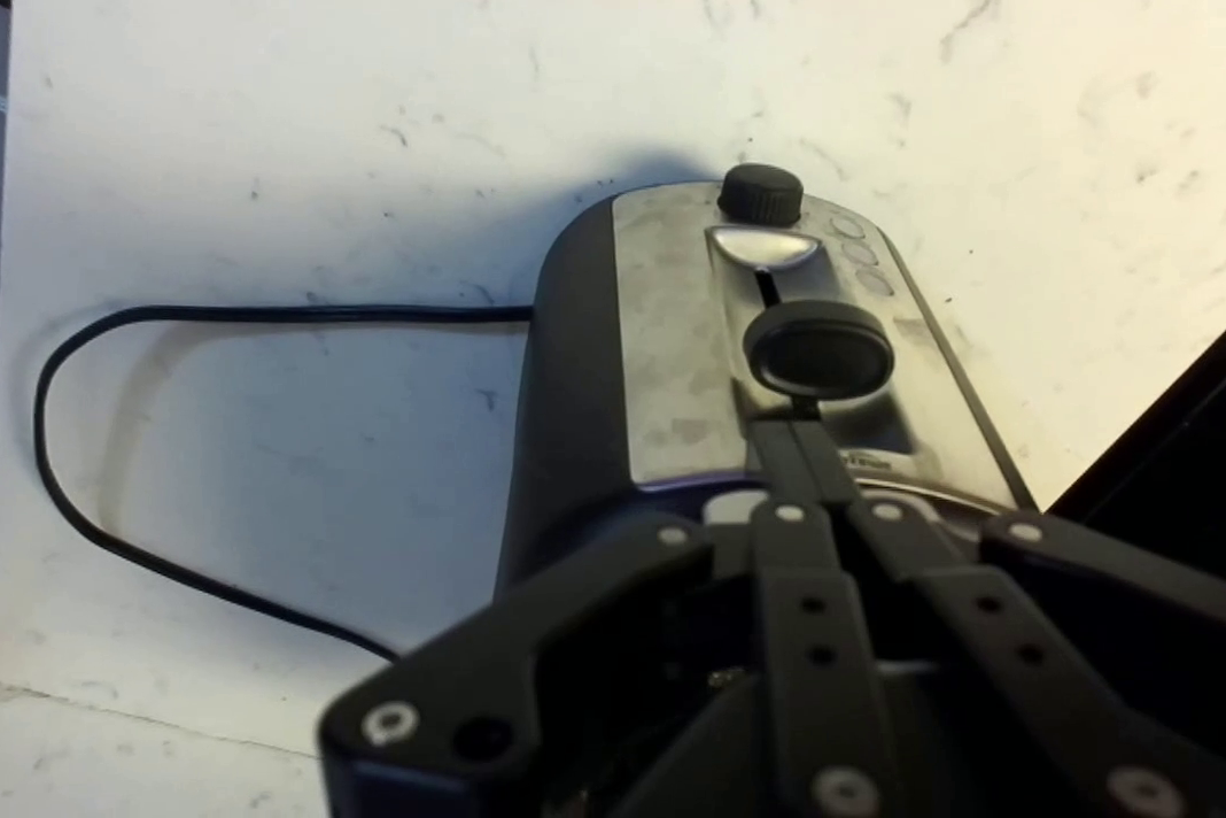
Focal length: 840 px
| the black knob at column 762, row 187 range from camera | 28 centimeters |
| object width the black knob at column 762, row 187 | 3 centimeters |
